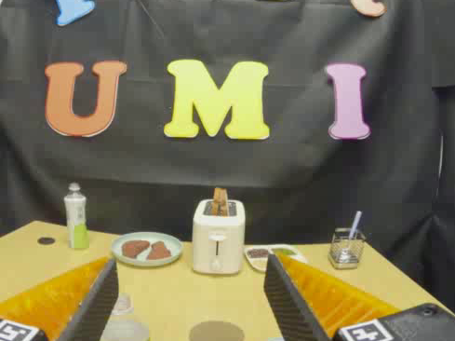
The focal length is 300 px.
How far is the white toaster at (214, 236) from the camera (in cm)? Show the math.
Real span ~ 12.6 cm
Edge pixels: (192, 236), (244, 236)
Span in pixels = 244 - 192 = 52 px
Depth = focal length * real span / span in pixels = 300 * 12.6 / 52 = 72.7 cm
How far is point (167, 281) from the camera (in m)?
0.633
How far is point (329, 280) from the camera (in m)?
0.108
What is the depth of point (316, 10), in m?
0.967
